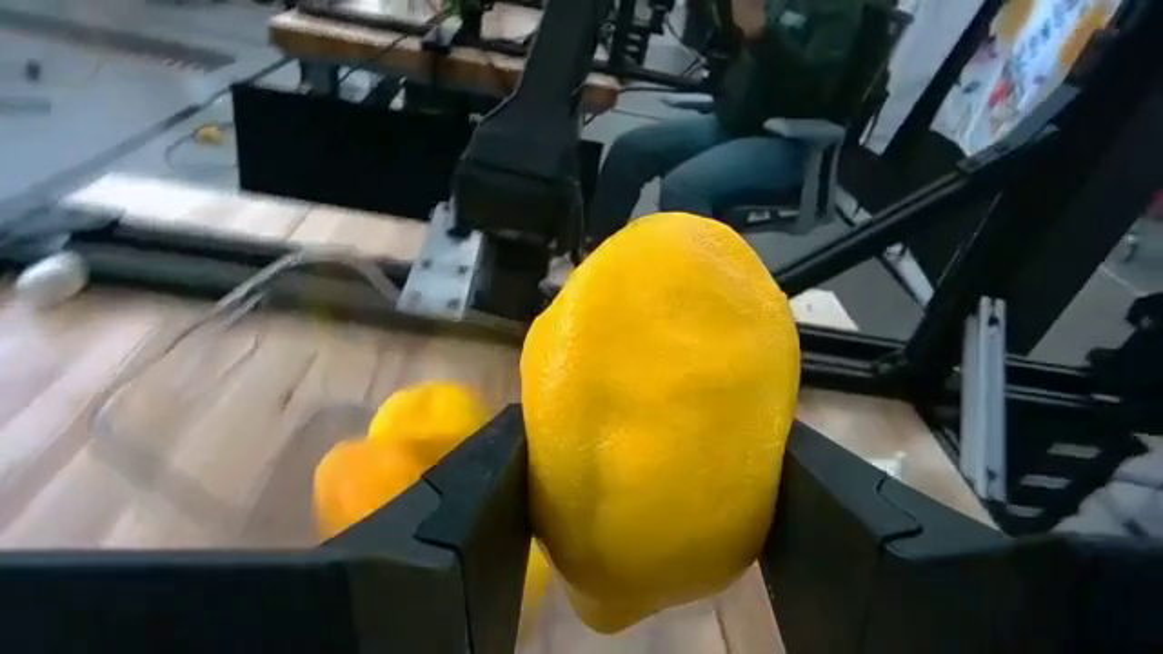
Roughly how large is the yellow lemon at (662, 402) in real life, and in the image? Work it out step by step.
Physical size ≈ 6.0 cm
Edge pixels: (648, 216), (678, 604)
Size in pixels = √((678 − 648)² + (604 − 216)²) = 389 px
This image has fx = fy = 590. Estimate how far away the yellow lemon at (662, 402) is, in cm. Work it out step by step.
Depth = focal length × physical size / size in pixels = 590 × 6.0 / 389 = 9.1 cm
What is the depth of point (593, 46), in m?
0.410
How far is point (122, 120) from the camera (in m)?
2.628
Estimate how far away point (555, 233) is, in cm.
40.3
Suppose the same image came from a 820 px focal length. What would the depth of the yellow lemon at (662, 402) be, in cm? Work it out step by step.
Depth = focal length × physical size / size in pixels = 820 × 6.0 / 389 = 12.6 cm
